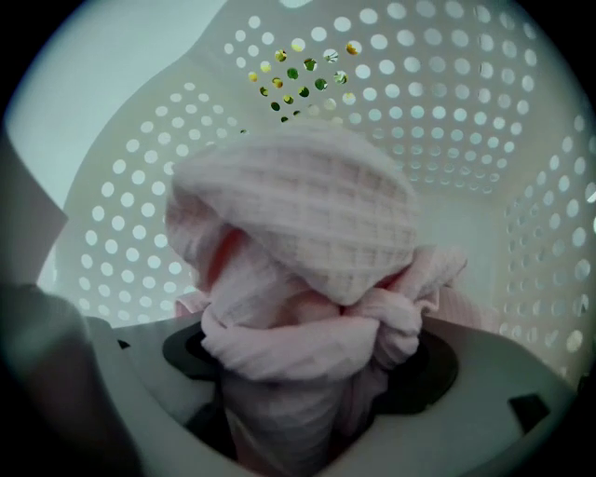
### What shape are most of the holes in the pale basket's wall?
Round or oval

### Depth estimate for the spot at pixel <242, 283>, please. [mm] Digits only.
59

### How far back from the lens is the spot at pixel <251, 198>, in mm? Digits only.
52

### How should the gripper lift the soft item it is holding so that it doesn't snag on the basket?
Grip it firmly and lift slowly

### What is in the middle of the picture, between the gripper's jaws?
A bunched-up pink cloth

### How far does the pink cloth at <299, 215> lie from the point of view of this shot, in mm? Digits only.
54

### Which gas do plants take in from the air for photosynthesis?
Carbon dioxide

